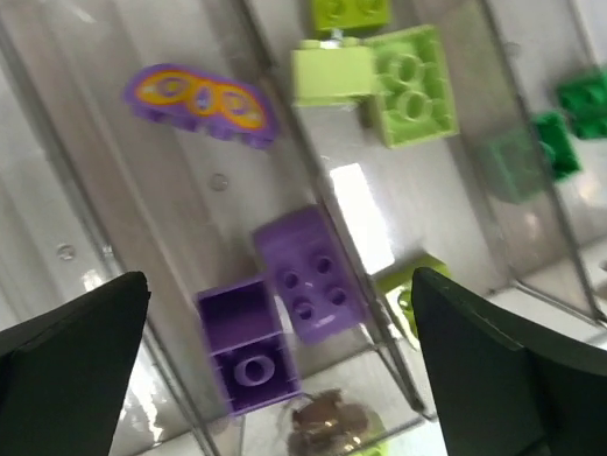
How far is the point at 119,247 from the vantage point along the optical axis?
0.218 metres

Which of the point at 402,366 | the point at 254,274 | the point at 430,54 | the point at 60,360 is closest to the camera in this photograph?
the point at 60,360

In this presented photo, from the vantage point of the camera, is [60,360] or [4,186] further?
[4,186]

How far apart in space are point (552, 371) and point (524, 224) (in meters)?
0.153

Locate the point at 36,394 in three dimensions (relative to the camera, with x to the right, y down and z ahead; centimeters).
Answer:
(-5.1, 3.2, 8.7)

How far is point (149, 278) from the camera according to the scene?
0.221m

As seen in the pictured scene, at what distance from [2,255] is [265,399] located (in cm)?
14.0

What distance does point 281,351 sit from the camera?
0.632ft

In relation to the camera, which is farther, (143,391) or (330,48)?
(143,391)

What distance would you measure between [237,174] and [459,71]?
10.9 centimetres

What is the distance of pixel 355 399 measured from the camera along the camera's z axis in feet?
0.660

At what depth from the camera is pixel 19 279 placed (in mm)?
215

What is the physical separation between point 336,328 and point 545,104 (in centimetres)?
15.0

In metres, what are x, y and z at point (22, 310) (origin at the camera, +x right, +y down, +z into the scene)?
(-0.135, 0.040, 0.217)

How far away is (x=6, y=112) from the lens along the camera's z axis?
205 millimetres

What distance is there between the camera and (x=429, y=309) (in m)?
0.131

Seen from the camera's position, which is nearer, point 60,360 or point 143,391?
point 60,360

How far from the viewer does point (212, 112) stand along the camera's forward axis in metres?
0.180

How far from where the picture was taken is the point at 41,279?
0.216 meters

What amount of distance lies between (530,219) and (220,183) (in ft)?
0.456

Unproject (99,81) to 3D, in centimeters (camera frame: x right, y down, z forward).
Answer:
(-9.3, -6.7, 20.6)

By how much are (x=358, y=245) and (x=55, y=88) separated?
0.522ft

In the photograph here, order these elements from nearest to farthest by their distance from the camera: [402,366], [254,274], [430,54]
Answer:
1. [402,366]
2. [430,54]
3. [254,274]
